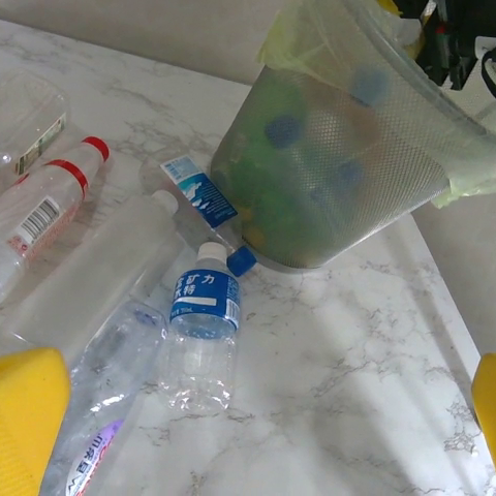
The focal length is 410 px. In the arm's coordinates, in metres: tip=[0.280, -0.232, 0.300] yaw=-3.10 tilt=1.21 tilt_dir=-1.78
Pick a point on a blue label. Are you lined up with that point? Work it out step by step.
Blue label: pixel (207, 198)
Where the gripper would land if lowered straight down: (70, 469)
Offset right in the image ≈ 0.063 m
Offset up in the image ≈ 0.259 m
Image right, in the arm's axes = (cos(yaw), sin(yaw)) = (cos(-3.10), sin(-3.10)) = (-0.999, -0.042)
Image up, in the arm's axes = (-sin(yaw), cos(yaw)) = (0.042, -0.999)
Move = offset right * image right + offset up * image up = 0.063 * (-0.999, -0.042) + 0.259 * (0.042, -0.999) = (-0.052, -0.261) m
Target = tip + move = (0.280, -0.232) + (-0.052, -0.261) = (0.228, -0.493) m
Distance to move = sqrt((-0.052)^2 + (-0.261)^2) = 0.266 m
Lined up (within 0.02 m)? 0.266 >= 0.02, so no
